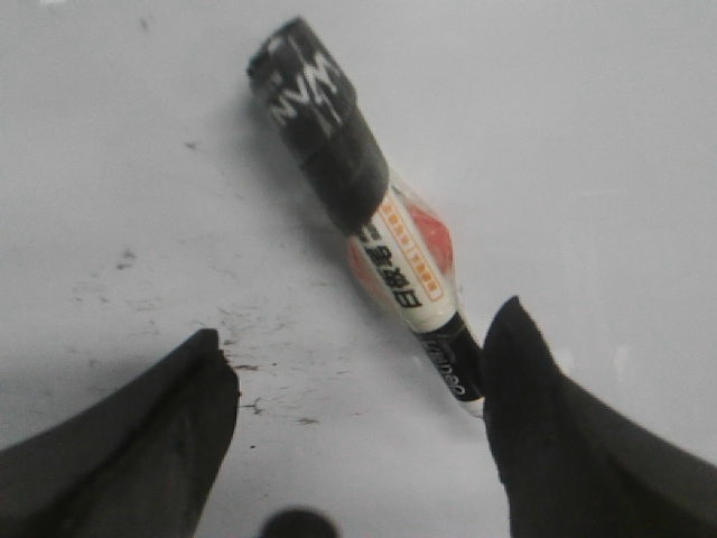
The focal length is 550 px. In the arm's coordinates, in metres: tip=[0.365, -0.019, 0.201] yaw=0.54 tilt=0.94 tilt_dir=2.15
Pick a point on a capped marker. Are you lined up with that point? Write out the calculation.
Capped marker: pixel (365, 214)
Spot straight below the gripper: (361, 496)
Gap right in the image ~ 0.002 m
Gap up in the image ~ 0.043 m
Image right, in the arm's axes = (cos(yaw), sin(yaw)) = (cos(0.54), sin(0.54)) = (0.858, 0.514)
Image up, in the arm's axes = (-sin(yaw), cos(yaw)) = (-0.514, 0.858)
Move = gap right * image right + gap up * image up = 0.002 * (0.858, 0.514) + 0.043 * (-0.514, 0.858) = (-0.020, 0.038) m
Target = tip + move = (0.365, -0.019) + (-0.020, 0.038) = (0.345, 0.019) m
Length of the move = sqrt((-0.020)**2 + 0.038**2) = 0.043 m
Lined up (within 0.02 m)? 0.043 >= 0.02, so no
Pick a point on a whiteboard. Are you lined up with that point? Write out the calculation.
Whiteboard: pixel (583, 133)
Spot straight below the gripper: (361, 496)
Gap right in the image ~ 0.061 m
Gap up in the image ~ 0.075 m
Image right, in the arm's axes = (cos(yaw), sin(yaw)) = (cos(0.54), sin(0.54)) = (0.858, 0.514)
Image up, in the arm's axes = (-sin(yaw), cos(yaw)) = (-0.514, 0.858)
Move = gap right * image right + gap up * image up = 0.061 * (0.858, 0.514) + 0.075 * (-0.514, 0.858) = (0.014, 0.096) m
Target = tip + move = (0.365, -0.019) + (0.014, 0.096) = (0.379, 0.077) m
Length of the move = sqrt(0.014**2 + 0.096**2) = 0.097 m
Lined up (within 0.02 m)? 0.097 >= 0.02, so no
